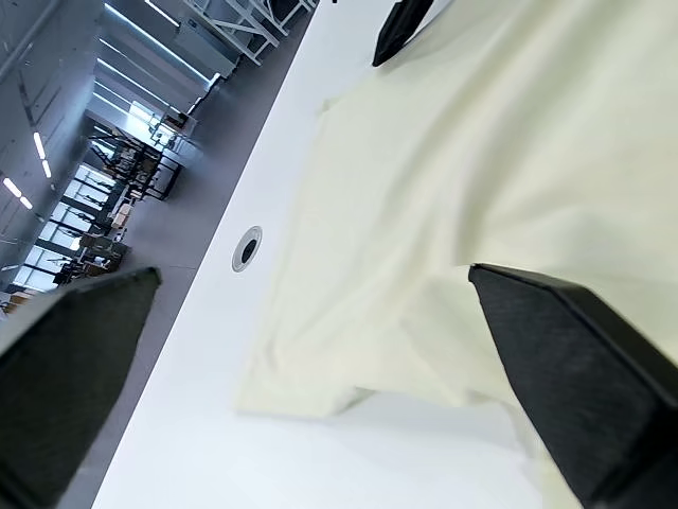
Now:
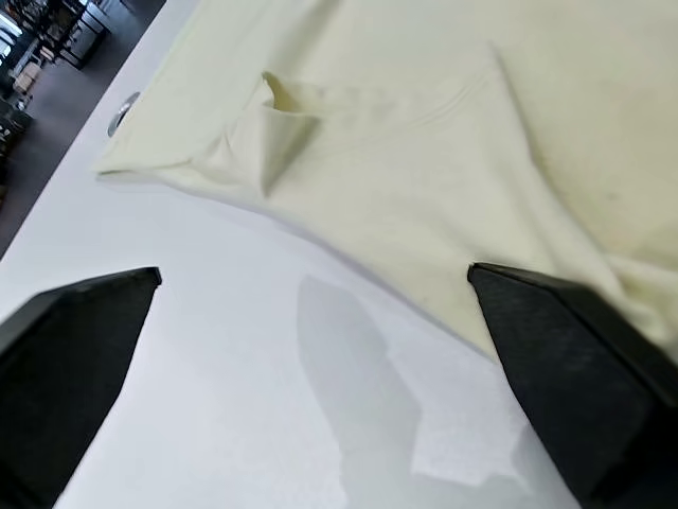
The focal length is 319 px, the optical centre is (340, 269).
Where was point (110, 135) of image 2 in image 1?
[239, 272]
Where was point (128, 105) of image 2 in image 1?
[251, 242]
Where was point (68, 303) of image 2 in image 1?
on the gripper
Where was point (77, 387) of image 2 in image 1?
on the gripper
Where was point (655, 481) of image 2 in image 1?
on the gripper
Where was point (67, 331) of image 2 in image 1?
on the gripper
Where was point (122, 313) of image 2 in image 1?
on the gripper
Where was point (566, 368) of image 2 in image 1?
on the gripper
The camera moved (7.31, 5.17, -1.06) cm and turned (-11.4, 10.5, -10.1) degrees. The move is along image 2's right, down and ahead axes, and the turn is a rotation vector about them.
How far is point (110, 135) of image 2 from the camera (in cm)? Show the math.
Same point in image 1: (239, 272)
Lens distortion: small
Corrected for the turn = (239, 272) rotated by (11.4, -10.5, 10.1) degrees = (174, 180)
Disparity in x = 174 - 110 = 64 px
Pixels from centre = 174 - 340 = -166 px
Depth = (focal length * move right - pixels from centre * move ahead) / disparity = (319 * 7.31 - (-166) * (-1.06)) / 64 = (2331.89 - 175.96) / 64 = 2155.93 / 64 = 33.7 cm
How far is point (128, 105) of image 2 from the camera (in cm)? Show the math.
Same point in image 1: (251, 242)
Lens distortion: small
Corrected for the turn = (251, 242) rotated by (11.4, -10.5, 10.1) degrees = (191, 149)
Disparity in x = 191 - 128 = 63 px
Pixels from centre = 191 - 340 = -149 px
Depth = (focal length * move right - pixels from centre * move ahead) / disparity = (319 * 7.31 - (-149) * (-1.06)) / 63 = (2331.89 - 157.94) / 63 = 2173.95 / 63 = 34.5 cm
